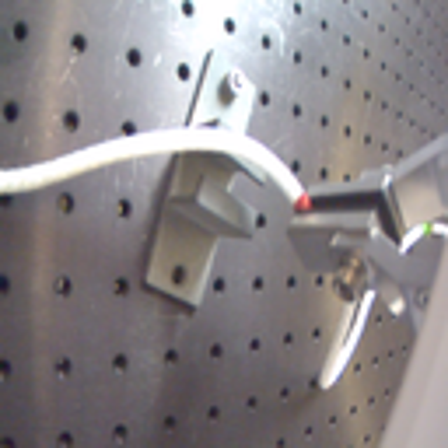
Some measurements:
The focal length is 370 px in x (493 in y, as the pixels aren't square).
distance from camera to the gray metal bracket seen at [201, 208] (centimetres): 14.1
